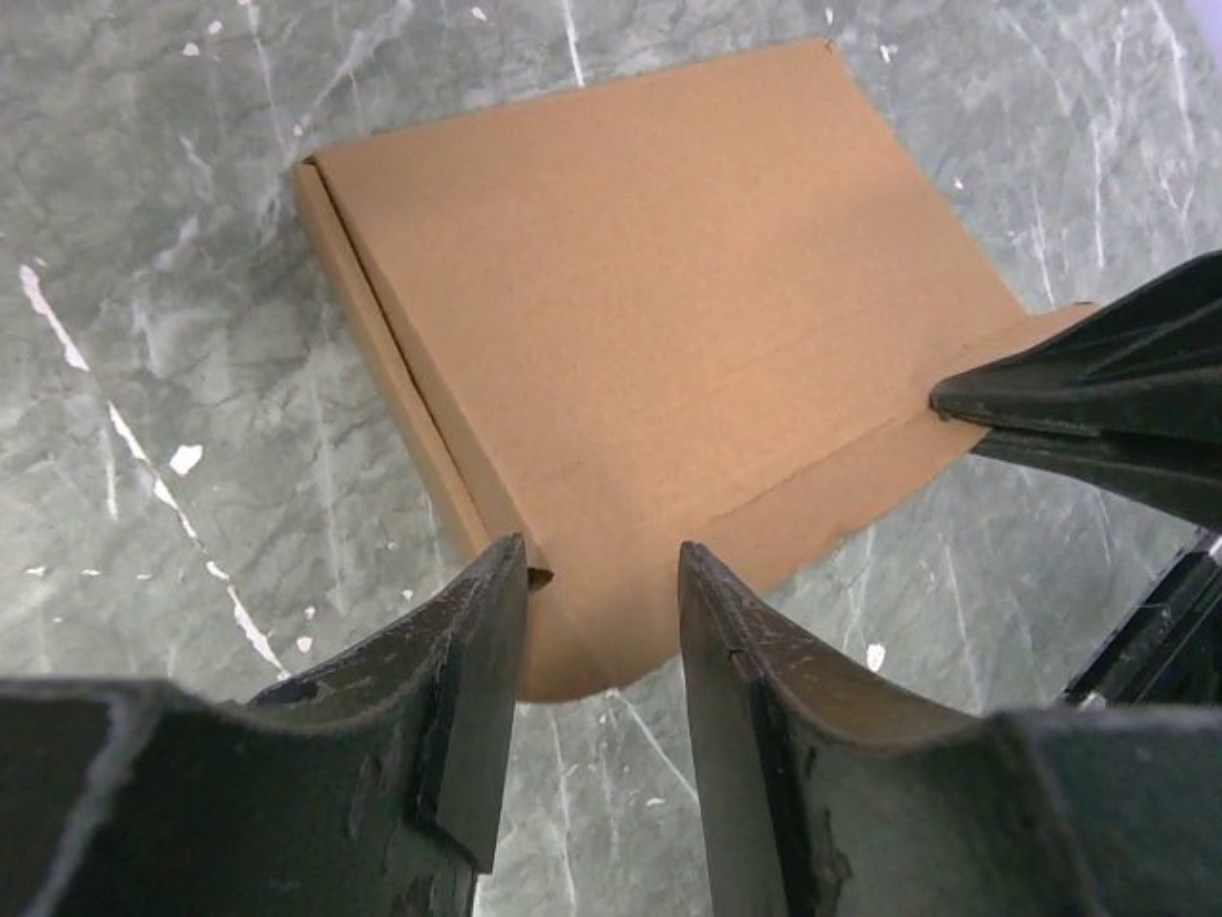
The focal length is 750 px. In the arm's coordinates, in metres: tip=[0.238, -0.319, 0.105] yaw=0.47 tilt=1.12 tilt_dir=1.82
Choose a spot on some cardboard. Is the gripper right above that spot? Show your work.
Cardboard: pixel (659, 310)
Where the gripper would land: (573, 564)
Gap right in the picture ~ 0.029 m
Gap up in the picture ~ 0.070 m
Picture right, in the arm's axes = (cos(yaw), sin(yaw)) = (cos(0.47), sin(0.47)) = (0.892, 0.453)
Picture up, in the arm's axes = (-sin(yaw), cos(yaw)) = (-0.453, 0.892)
Move = gap right * picture right + gap up * picture up = 0.029 * (0.892, 0.453) + 0.070 * (-0.453, 0.892) = (-0.006, 0.076) m
Goal = tip + move = (0.238, -0.319) + (-0.006, 0.076) = (0.232, -0.243) m
Length of the move = sqrt((-0.006)**2 + 0.076**2) = 0.076 m
Lined up (within 0.02 m)? 0.076 >= 0.02, so no
